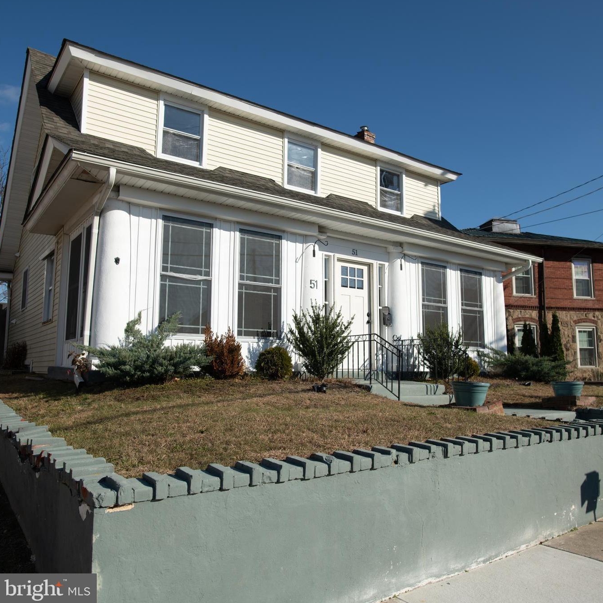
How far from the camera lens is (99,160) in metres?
8.12

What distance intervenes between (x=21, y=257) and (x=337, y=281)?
9.98m

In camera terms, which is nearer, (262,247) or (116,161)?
(116,161)

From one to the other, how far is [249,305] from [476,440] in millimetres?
6082

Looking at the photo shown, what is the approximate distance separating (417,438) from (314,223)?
6.30m

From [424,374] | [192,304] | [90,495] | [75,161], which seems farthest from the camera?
[424,374]

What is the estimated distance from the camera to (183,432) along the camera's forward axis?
5166 millimetres

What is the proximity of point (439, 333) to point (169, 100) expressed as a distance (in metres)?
6.87

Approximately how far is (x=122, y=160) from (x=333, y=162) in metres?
5.64

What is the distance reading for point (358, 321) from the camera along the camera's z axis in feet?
38.2

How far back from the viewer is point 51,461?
11.3 ft

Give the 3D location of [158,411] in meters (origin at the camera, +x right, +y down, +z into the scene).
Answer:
(-1.64, 1.26, 6.41)

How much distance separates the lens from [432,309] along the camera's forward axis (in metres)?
12.8

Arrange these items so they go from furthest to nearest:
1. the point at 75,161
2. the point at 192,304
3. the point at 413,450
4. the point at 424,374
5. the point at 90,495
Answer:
1. the point at 424,374
2. the point at 192,304
3. the point at 75,161
4. the point at 413,450
5. the point at 90,495

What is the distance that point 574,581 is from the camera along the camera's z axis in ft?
13.0

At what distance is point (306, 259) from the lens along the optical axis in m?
10.8

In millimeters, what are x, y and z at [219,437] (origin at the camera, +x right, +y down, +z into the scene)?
(-723, 1201, 4919)

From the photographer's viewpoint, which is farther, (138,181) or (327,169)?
(327,169)

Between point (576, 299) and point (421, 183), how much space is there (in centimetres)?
1112

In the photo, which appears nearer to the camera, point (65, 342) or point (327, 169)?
point (65, 342)

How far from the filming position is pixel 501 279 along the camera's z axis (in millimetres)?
14375

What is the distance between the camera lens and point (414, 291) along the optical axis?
40.5 ft

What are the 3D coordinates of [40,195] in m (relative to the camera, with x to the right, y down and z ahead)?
(-4.91, -1.98, 10.49)
